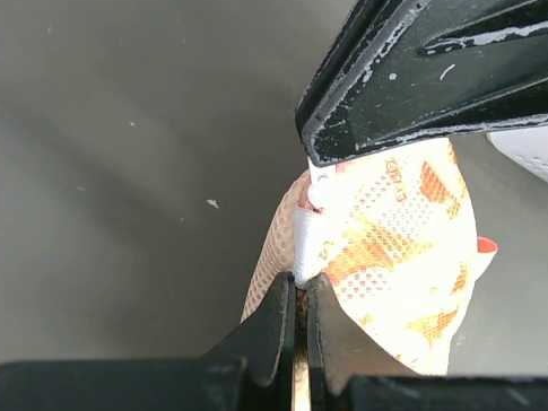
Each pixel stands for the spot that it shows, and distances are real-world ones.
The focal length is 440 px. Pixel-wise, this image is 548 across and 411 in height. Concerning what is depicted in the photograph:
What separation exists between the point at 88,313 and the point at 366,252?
0.126 meters

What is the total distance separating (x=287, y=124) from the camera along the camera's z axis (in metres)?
0.241

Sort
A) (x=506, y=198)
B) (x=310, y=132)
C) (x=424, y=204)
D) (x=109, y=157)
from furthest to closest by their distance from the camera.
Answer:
(x=506, y=198) → (x=109, y=157) → (x=424, y=204) → (x=310, y=132)

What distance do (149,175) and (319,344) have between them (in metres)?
0.148

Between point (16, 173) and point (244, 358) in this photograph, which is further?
point (16, 173)

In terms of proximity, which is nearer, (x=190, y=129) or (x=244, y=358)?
(x=244, y=358)

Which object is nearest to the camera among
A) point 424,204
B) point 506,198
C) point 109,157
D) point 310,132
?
point 310,132

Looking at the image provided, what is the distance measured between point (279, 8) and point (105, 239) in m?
0.149

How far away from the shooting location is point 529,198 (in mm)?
323

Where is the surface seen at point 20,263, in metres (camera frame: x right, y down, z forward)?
(-0.105, 0.024, 0.188)

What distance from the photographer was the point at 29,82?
19.2 cm

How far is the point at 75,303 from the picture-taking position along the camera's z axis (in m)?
0.196

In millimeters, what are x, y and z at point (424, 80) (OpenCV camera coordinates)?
(34, -28, 99)

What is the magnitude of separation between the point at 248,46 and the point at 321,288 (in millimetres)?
153

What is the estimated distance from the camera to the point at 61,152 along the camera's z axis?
19.6 cm

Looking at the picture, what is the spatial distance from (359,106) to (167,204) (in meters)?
0.134

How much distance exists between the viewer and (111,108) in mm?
205

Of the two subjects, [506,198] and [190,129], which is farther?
[506,198]

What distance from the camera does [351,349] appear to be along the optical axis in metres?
0.082

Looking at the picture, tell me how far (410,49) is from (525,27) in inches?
0.93

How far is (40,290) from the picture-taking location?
0.624 feet

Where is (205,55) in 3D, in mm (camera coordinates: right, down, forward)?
(-34, -74, 223)

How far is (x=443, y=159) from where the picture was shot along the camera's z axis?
178mm
